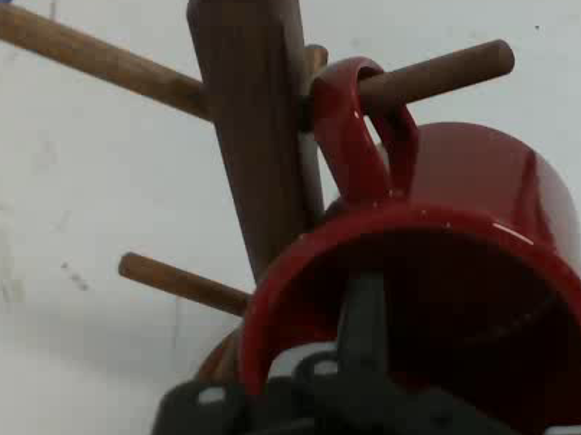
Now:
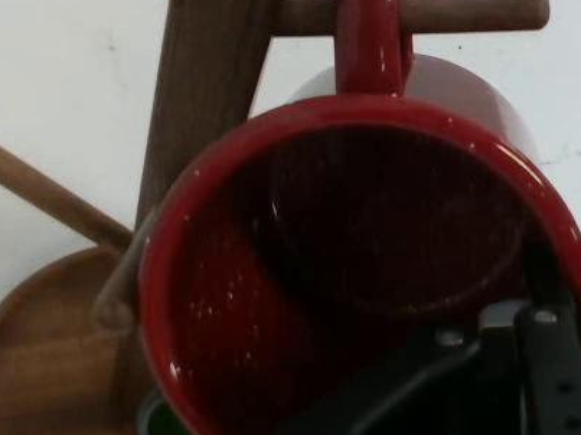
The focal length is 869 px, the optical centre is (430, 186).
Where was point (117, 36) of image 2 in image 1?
hidden
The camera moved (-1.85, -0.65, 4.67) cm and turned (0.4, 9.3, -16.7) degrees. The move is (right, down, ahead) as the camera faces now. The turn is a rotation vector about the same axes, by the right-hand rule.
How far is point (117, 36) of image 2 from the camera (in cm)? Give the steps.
Same point in image 1: hidden, so can't triangulate
Estimated depth ≈ 51.6 cm
